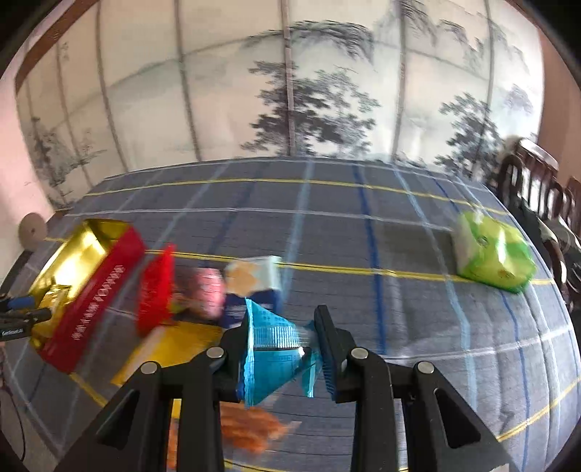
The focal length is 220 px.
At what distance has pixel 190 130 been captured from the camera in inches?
35.97

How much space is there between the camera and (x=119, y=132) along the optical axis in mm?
851

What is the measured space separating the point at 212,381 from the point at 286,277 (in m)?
0.188

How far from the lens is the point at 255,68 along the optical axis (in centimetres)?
67.5

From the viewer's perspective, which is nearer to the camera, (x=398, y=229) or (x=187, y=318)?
(x=187, y=318)

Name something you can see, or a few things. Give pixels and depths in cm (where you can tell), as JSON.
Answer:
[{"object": "blue snack packet", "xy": [269, 352], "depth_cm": 9.1}, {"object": "green pack", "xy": [494, 258]}, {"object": "red packet", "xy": [156, 294], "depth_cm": 20.1}, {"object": "blue-white box", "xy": [254, 287], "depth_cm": 22.2}]

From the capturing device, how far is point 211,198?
39.2cm

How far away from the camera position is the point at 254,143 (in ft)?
3.065

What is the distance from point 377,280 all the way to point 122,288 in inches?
12.89

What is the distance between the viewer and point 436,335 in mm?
180

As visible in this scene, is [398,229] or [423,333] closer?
[423,333]

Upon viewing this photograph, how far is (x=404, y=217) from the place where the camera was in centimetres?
32.5

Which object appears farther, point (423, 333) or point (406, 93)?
point (406, 93)

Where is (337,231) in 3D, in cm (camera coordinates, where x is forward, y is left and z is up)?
(30.5, -7.1, 2.8)

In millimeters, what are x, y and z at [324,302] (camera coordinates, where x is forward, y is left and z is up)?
(224, -39, -53)

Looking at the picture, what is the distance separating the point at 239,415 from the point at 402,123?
112.7 centimetres

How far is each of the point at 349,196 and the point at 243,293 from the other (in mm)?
257

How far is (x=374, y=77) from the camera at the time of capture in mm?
667
